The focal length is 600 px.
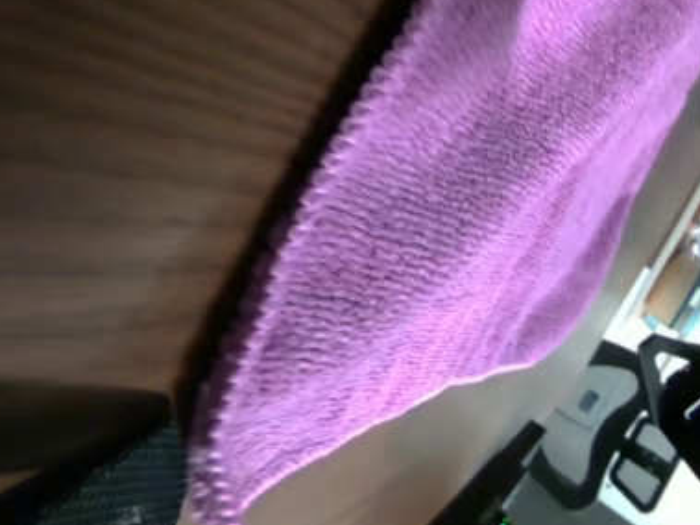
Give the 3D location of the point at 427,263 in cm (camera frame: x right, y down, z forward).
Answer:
(2.0, 0.0, 14.9)

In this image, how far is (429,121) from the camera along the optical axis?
11.6 cm

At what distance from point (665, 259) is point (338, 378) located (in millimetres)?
1240

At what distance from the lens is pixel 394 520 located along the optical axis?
0.322 m

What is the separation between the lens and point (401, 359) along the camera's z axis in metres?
0.177

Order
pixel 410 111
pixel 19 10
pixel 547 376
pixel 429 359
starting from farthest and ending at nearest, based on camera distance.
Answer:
1. pixel 547 376
2. pixel 429 359
3. pixel 410 111
4. pixel 19 10

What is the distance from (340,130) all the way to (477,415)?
296 millimetres

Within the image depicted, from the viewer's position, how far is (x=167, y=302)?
0.304ft

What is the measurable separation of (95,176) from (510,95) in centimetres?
10.1

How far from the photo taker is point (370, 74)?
0.098 m

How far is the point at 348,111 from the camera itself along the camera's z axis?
0.099 m

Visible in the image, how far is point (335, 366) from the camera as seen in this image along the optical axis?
140mm

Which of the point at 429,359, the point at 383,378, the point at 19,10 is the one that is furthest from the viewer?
the point at 429,359

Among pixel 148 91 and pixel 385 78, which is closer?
pixel 148 91

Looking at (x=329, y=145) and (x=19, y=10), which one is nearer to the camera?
(x=19, y=10)

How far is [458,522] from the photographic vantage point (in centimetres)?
45.6

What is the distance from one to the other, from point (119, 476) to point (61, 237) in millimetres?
35

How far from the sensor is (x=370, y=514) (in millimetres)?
270

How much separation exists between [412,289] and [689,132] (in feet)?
1.492

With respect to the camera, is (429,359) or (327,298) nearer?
(327,298)

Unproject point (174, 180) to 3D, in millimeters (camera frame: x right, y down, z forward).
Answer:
(-22, -11, 80)

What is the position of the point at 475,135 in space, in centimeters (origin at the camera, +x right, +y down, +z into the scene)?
(2.9, -3.0, 13.7)

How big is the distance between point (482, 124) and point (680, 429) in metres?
0.341
